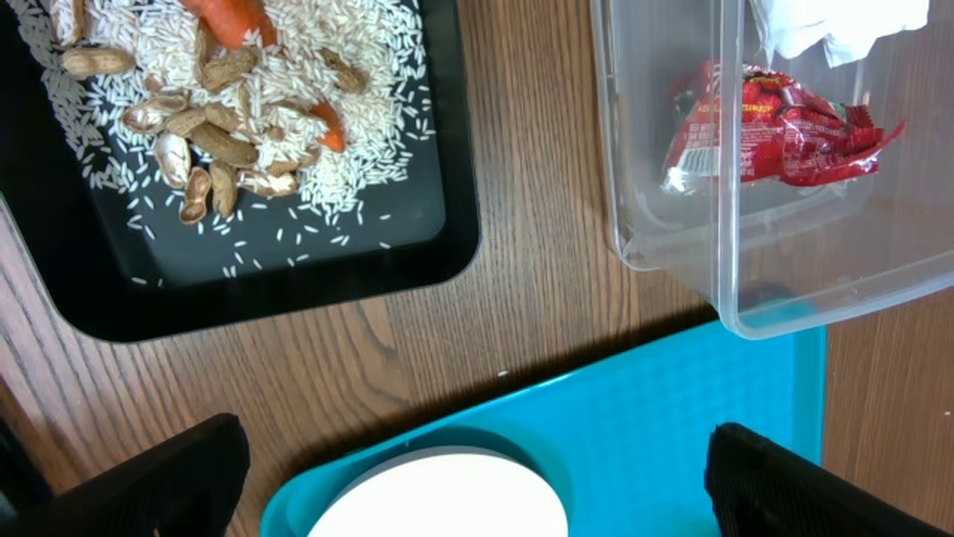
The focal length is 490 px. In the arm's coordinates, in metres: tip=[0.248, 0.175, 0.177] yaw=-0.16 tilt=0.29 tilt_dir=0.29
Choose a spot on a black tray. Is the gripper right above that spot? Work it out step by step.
Black tray: pixel (91, 255)
Where the gripper would land: (391, 224)
Error right in the image ~ -0.141 m
Error up in the image ~ -0.007 m
Image right, in the arm's axes = (cos(yaw), sin(yaw)) = (cos(-0.16), sin(-0.16)) = (0.987, -0.159)
Image up, in the arm's axes = (-sin(yaw), cos(yaw)) = (0.159, 0.987)
Move = error right * image right + error up * image up = -0.141 * (0.987, -0.159) + (-0.007) * (0.159, 0.987) = (-0.140, 0.016) m
New position = tip + move = (0.248, 0.175) + (-0.140, 0.016) = (0.108, 0.191) m
Length of the move = sqrt((-0.140)**2 + 0.016**2) = 0.141 m
Lined up (within 0.02 m)? 0.141 >= 0.02, so no
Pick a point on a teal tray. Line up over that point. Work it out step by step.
Teal tray: pixel (607, 427)
Where the gripper would land: (391, 224)
Error right in the image ~ 0.147 m
Error up in the image ~ -0.157 m
Image right, in the arm's axes = (cos(yaw), sin(yaw)) = (cos(-0.16), sin(-0.16)) = (0.987, -0.159)
Image up, in the arm's axes = (-sin(yaw), cos(yaw)) = (0.159, 0.987)
Move = error right * image right + error up * image up = 0.147 * (0.987, -0.159) + (-0.157) * (0.159, 0.987) = (0.120, -0.178) m
New position = tip + move = (0.248, 0.175) + (0.120, -0.178) = (0.368, -0.003) m
Length of the move = sqrt(0.120**2 + (-0.178)**2) = 0.215 m
Lined up to begin with (within 0.02 m)? 0.215 >= 0.02, so no
